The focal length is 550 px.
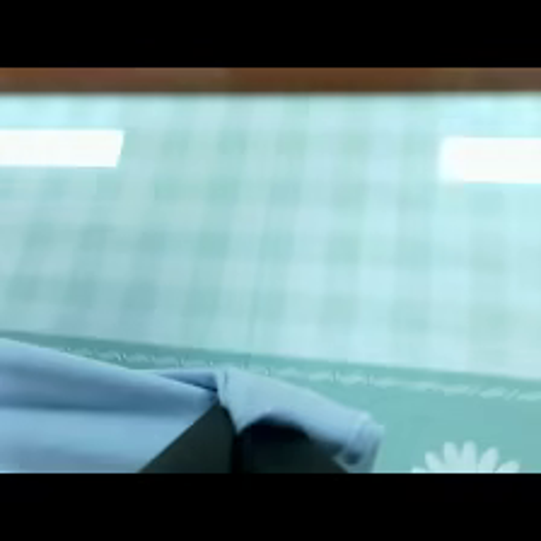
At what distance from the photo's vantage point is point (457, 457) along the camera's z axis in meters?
0.56

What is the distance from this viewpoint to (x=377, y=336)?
624 millimetres

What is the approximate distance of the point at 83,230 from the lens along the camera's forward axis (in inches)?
29.33

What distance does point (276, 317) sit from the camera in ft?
2.14

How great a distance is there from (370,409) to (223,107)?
1.532 ft

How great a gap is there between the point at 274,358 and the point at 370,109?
0.37 meters

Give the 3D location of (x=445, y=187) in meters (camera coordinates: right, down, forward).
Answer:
(0.261, -0.141, 0.688)

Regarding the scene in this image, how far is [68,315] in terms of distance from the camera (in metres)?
0.70

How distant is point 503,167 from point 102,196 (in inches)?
20.48

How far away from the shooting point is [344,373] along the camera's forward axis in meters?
0.61

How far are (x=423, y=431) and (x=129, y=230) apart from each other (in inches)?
17.16

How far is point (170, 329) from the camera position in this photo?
0.67 metres

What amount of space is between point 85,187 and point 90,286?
0.15 metres

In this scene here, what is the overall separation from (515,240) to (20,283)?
61.6 cm

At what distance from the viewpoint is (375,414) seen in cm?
59.1

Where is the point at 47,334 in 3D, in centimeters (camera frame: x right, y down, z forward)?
(-23.6, 4.3, 69.5)

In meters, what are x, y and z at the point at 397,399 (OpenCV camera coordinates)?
(0.173, 0.106, 0.591)

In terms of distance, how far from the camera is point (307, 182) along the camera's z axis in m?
0.72
